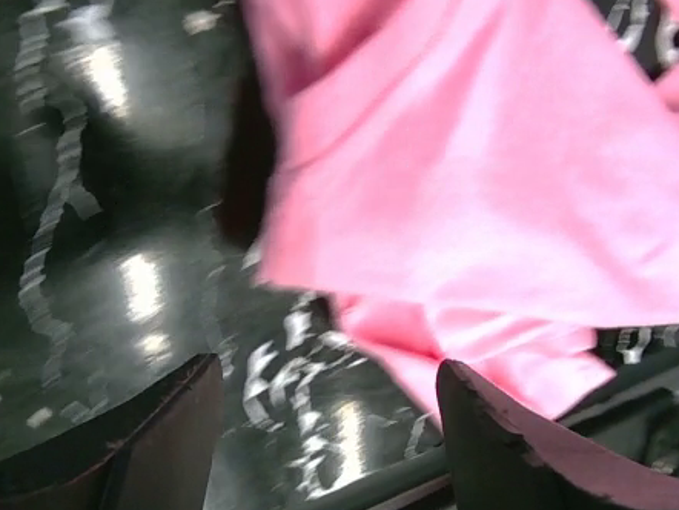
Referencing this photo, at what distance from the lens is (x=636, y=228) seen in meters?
0.25

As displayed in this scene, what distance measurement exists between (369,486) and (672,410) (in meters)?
0.24

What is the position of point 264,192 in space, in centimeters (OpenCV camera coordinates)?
(-2.5, -2.1, 20.6)

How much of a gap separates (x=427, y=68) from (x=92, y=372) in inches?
5.63

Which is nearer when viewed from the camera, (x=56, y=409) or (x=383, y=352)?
(x=56, y=409)

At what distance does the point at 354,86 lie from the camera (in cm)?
17.2

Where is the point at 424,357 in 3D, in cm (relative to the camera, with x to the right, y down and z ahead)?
(3.6, 4.3, 24.9)

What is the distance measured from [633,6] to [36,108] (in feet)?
0.80

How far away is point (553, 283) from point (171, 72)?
0.15 m

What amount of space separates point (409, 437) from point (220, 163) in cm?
16.2

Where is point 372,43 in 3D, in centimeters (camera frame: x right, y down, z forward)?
(0.9, -5.8, 16.8)

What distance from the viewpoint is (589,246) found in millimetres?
233

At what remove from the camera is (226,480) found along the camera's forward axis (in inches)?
9.21

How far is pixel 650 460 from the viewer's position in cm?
39.9

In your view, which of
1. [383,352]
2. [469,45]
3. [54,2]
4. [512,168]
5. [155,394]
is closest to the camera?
[155,394]

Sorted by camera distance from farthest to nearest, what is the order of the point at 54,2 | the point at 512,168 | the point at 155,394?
1. the point at 512,168
2. the point at 54,2
3. the point at 155,394

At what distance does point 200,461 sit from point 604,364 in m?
0.29

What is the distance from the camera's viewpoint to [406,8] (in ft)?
0.55

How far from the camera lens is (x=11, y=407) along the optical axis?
0.18 meters

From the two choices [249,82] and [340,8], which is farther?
[249,82]

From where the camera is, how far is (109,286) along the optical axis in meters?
0.19

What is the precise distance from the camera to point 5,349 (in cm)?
17.7

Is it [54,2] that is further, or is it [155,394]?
[54,2]
